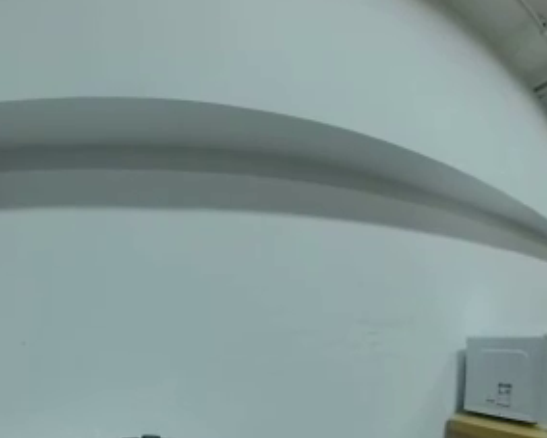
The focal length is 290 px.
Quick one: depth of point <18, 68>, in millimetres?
402 millimetres, roughly.
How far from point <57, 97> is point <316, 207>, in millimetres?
Looks like 631 millimetres.
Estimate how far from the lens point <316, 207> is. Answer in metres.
It's roughly 0.806 metres from the lens.
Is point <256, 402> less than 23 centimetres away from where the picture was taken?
Nope
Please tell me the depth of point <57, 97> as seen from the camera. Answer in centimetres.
Its depth is about 41.3 centimetres.
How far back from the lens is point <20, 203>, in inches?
Estimated at 17.6 inches.
